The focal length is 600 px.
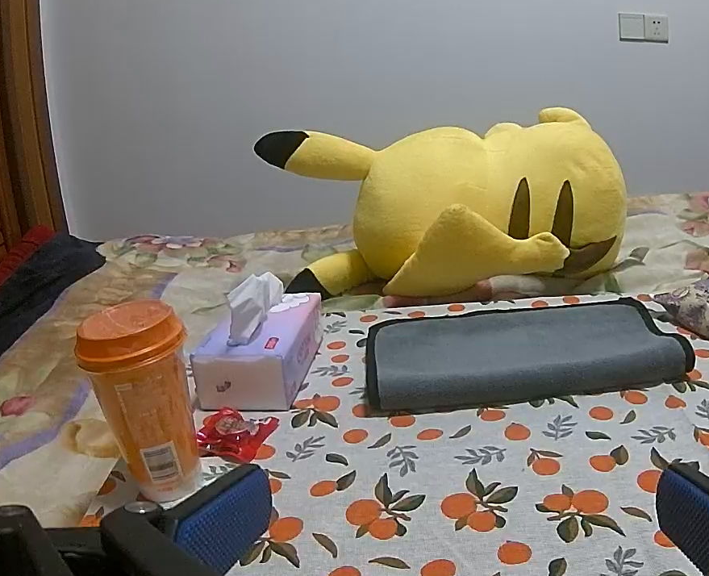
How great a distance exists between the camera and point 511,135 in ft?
2.676

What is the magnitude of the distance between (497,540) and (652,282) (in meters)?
0.560

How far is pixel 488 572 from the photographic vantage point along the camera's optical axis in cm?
31.5

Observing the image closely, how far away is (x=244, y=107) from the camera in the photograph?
5.934ft

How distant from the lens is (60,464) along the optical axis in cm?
49.9

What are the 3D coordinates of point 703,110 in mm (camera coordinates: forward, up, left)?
(1673, 613, -1116)

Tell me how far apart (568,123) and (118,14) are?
157.4 cm

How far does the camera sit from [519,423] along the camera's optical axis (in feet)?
1.512

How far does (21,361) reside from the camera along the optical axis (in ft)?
2.148

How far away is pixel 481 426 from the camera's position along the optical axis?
46.4 centimetres

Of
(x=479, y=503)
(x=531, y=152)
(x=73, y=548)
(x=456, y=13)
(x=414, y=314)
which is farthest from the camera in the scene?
(x=456, y=13)

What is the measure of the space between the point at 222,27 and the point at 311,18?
28.4 centimetres

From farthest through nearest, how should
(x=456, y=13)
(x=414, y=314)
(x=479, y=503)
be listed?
(x=456, y=13), (x=414, y=314), (x=479, y=503)

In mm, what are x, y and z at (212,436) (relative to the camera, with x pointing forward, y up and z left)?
(480, -119, 121)

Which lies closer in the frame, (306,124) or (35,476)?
(35,476)

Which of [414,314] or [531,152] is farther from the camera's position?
[531,152]

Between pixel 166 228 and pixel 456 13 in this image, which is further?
pixel 166 228

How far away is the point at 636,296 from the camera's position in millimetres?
690

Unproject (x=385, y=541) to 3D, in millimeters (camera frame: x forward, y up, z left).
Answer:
(355, -159, -15)

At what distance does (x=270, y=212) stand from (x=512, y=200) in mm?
1245

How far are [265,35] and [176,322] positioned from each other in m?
1.553

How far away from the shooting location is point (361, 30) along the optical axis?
1.707 metres

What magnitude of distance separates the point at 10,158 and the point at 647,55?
1753 millimetres
